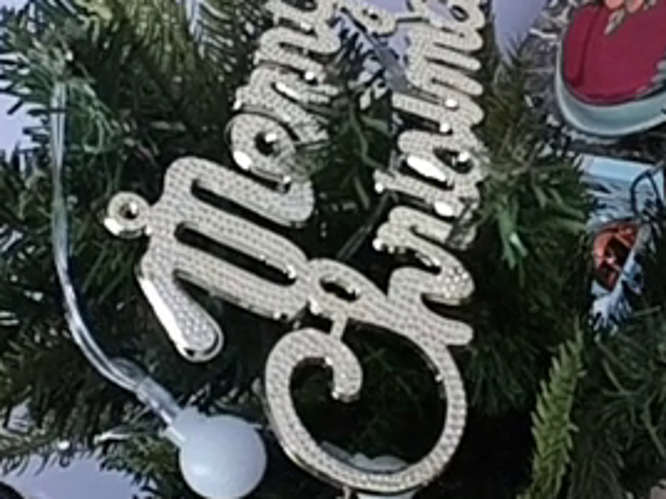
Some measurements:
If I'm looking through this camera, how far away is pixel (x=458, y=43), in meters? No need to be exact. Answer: Maybe 0.20 meters.
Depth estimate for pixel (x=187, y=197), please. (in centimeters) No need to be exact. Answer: Roughly 16 centimeters from the viewpoint.
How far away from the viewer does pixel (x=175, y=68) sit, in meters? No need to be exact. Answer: Around 0.18 meters.
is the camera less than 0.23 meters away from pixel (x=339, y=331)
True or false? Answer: true
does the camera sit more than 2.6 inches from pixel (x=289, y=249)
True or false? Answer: true
